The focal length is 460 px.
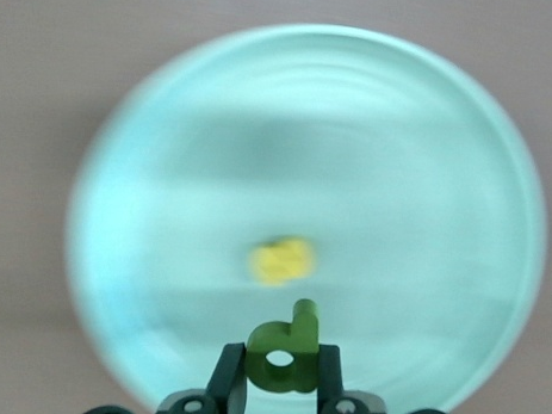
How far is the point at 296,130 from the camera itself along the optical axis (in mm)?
203

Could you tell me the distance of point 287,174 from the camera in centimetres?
20.8

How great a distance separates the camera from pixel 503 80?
0.199m

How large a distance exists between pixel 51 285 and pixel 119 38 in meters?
0.121

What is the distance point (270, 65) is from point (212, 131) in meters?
0.038

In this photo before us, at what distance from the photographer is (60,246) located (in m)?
0.225

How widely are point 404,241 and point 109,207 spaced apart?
133 mm

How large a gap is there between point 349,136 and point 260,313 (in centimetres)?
9.5

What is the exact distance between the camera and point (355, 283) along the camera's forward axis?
0.221 m

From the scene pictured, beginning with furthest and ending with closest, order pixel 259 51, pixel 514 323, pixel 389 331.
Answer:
1. pixel 389 331
2. pixel 514 323
3. pixel 259 51

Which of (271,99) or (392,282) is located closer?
(271,99)

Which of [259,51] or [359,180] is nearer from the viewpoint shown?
[259,51]

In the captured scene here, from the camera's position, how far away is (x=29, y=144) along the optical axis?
21.2 cm

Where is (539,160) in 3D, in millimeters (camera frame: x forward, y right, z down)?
(208, 125, -22)

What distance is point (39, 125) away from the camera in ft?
0.688

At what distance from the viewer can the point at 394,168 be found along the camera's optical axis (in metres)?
0.206

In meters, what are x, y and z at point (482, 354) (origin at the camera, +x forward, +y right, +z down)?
(0.211, 0.098, 0.070)

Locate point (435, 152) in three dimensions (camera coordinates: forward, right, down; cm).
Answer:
(20.1, 7.2, -2.5)

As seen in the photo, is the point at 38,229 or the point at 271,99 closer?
the point at 271,99

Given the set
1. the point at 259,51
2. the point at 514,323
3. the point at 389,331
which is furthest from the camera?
the point at 389,331

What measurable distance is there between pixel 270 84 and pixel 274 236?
2.71 inches

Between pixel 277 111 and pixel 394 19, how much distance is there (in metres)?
0.064

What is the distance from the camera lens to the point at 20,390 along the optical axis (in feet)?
0.808
